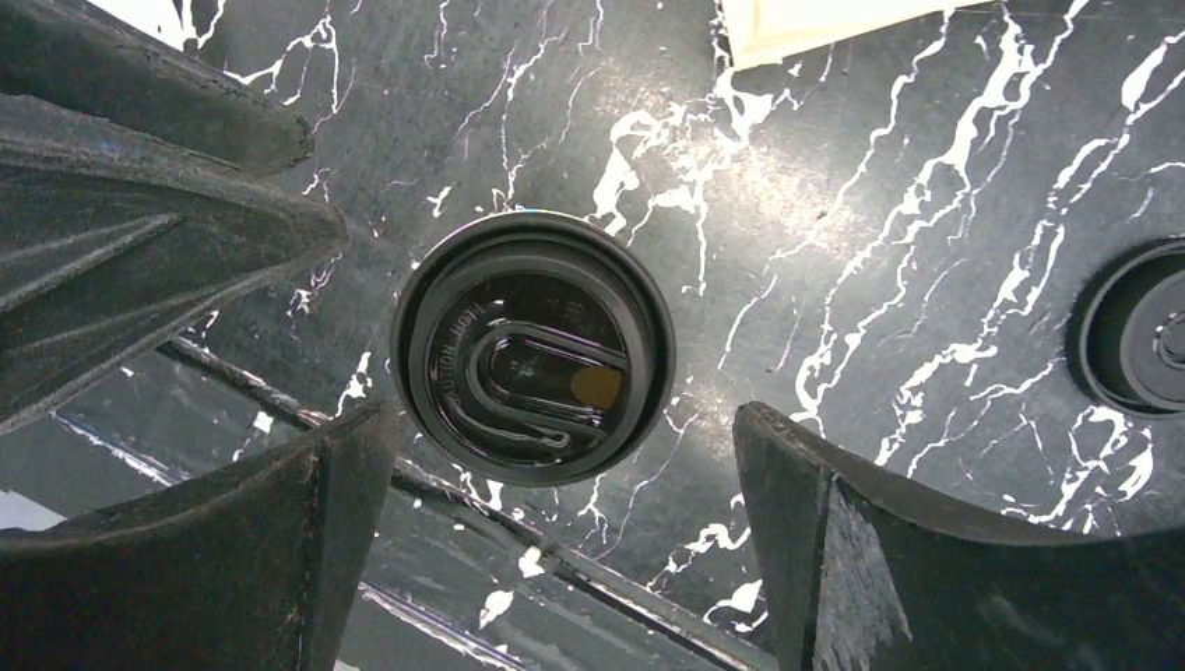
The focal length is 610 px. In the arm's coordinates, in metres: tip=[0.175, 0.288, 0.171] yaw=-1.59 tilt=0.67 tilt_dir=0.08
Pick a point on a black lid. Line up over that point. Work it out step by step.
Black lid: pixel (533, 334)
Going straight down, the gripper lands at: (572, 381)
Offset right in the image ~ -0.010 m
Offset up in the image ~ 0.015 m
Image right, in the arm's axes = (cos(yaw), sin(yaw)) = (cos(-1.59), sin(-1.59)) = (-0.019, -1.000)
Image up, in the arm's axes = (-sin(yaw), cos(yaw)) = (1.000, -0.019)
Move = offset right * image right + offset up * image up = -0.010 * (-0.019, -1.000) + 0.015 * (1.000, -0.019) = (0.015, 0.010) m
Target = tip + move = (0.175, 0.288) + (0.015, 0.010) = (0.190, 0.298) m
Length of the move = sqrt(0.015**2 + 0.010**2) = 0.018 m
Lined up before moving (within 0.02 m)? 0.018 < 0.02, so yes
